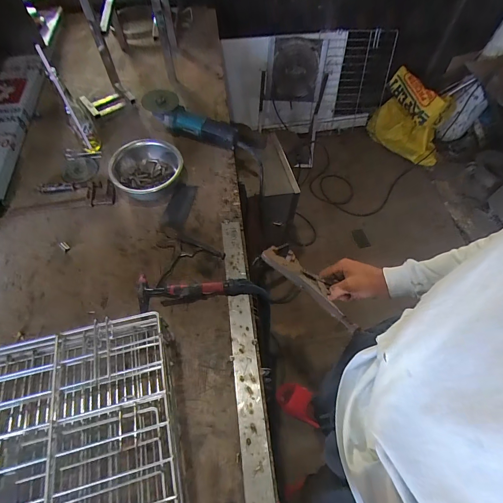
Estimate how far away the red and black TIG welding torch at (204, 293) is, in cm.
63.8
